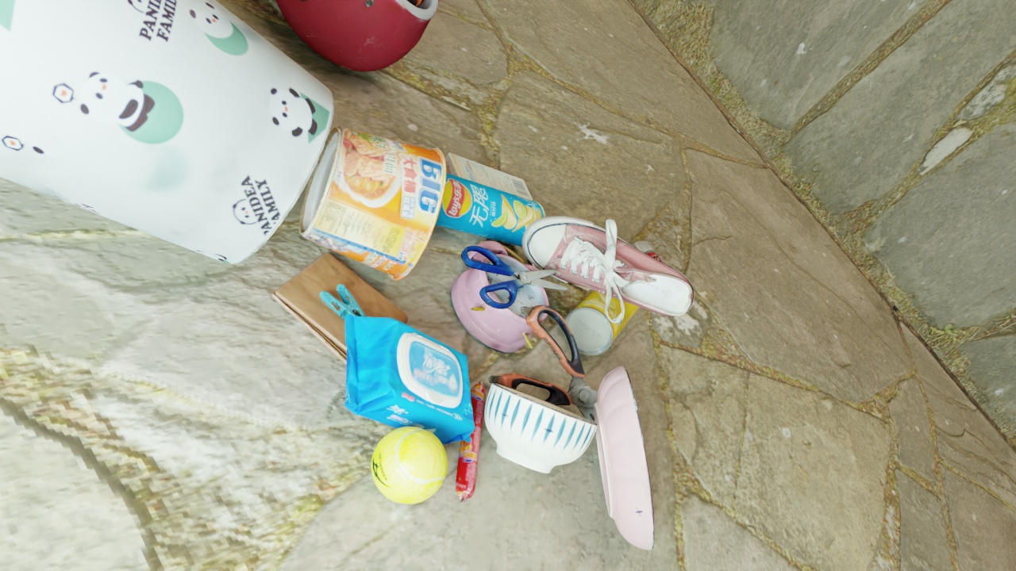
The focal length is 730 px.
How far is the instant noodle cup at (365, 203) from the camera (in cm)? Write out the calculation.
Opposite edges: (439, 149), (392, 277)
Real span ≈ 14.4 cm
Span in the image = √((439 - 392)² + (277 - 149)²) = 136 px
Depth = focal length · real span / span in the image = 730 · 14.4 / 136 = 77.3 cm
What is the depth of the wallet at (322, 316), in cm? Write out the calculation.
Opposite edges: (328, 252), (402, 322)
Real span ≈ 10.2 cm
Span in the image = √((402 - 328)² + (322 - 252)²) = 102 px
Depth = focal length · real span / span in the image = 730 · 10.2 / 102 = 73.0 cm
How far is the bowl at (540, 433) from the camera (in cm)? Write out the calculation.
Opposite edges: (485, 404), (589, 445)
Real span ≈ 11.5 cm
Span in the image = √((589 - 485)² + (445 - 404)²) = 112 px
Depth = focal length · real span / span in the image = 730 · 11.5 / 112 = 75.0 cm
